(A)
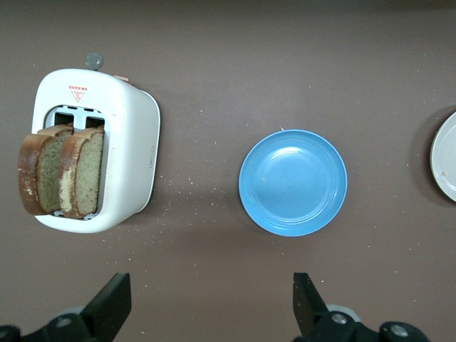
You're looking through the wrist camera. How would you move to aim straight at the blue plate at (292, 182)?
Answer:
12.7cm right, then 1.4cm up
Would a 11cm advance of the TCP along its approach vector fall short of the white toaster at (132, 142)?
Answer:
yes
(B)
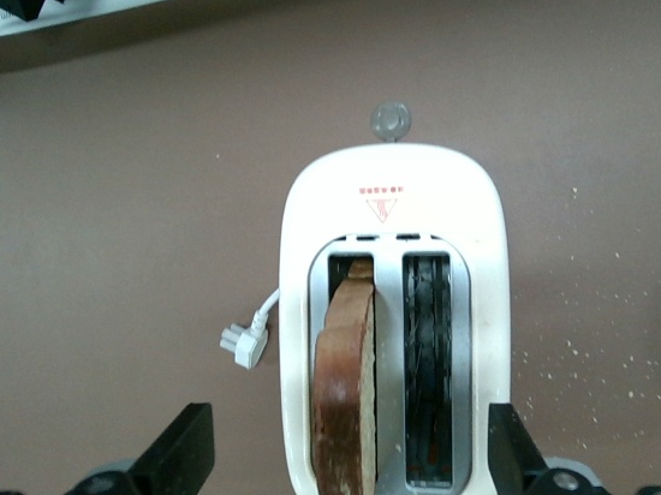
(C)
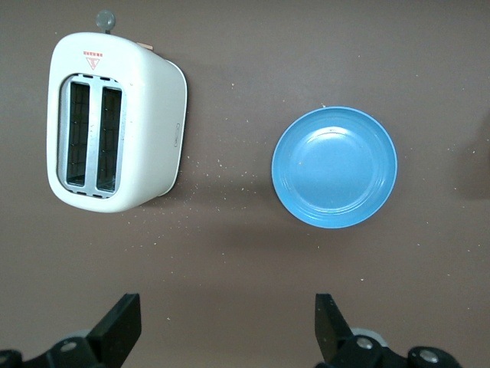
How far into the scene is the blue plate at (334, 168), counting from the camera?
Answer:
49.6cm
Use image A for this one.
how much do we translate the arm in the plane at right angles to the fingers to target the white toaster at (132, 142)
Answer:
12.6cm left, then 8.6cm up
